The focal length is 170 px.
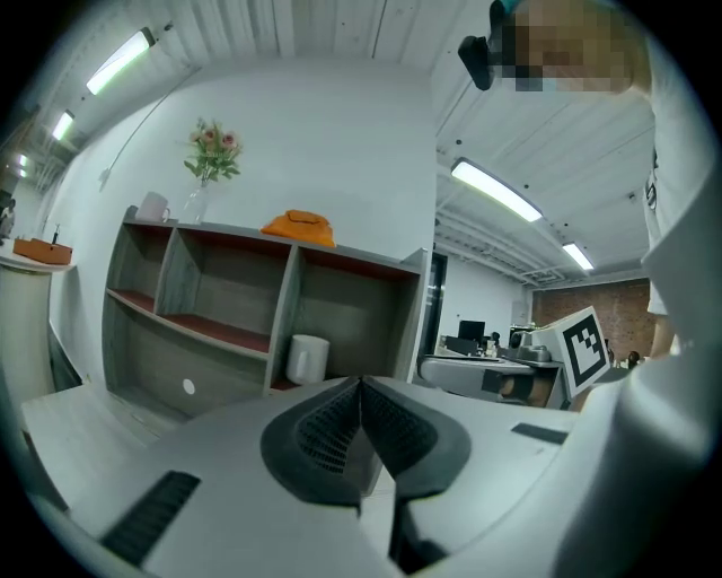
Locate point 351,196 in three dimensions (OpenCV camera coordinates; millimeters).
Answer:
(-32, -274, 465)

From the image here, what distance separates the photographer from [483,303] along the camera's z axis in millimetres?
3179

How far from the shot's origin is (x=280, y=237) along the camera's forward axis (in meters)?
0.30

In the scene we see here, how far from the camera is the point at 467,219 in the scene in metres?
2.23

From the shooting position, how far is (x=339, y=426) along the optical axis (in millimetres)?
80

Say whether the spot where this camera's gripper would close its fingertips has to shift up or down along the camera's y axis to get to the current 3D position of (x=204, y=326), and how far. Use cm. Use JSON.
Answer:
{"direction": "down", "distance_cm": 3.1}

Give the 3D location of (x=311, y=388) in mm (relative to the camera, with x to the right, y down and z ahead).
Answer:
(-29, 58, 90)

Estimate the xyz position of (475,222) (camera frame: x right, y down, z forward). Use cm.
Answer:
(174.5, -103.3, 224.7)

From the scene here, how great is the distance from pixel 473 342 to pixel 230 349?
2751 millimetres

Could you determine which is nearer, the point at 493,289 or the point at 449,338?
the point at 449,338

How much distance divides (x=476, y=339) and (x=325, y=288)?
105.90 inches

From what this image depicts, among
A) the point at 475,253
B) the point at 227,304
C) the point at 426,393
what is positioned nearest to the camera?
the point at 426,393

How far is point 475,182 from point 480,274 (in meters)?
2.62

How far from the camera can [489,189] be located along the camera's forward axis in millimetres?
1202

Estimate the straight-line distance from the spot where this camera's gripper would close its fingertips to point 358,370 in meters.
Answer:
0.35

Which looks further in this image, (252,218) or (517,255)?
(517,255)

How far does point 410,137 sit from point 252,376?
991 millimetres

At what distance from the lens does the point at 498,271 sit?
3323mm

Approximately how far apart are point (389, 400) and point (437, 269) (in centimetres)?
342.3

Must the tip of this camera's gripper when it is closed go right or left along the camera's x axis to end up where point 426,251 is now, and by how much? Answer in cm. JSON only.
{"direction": "right", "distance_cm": 12.9}

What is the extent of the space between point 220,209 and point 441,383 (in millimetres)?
655

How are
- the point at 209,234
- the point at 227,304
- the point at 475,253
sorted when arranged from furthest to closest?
the point at 475,253
the point at 227,304
the point at 209,234

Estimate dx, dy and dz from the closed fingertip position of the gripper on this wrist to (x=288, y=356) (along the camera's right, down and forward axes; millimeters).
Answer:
(-176, 98, 246)

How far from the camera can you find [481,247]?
2.91 metres

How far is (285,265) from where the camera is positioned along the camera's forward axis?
1.359 ft

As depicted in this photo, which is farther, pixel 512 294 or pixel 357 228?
pixel 512 294

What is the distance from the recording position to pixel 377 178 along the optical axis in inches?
19.14
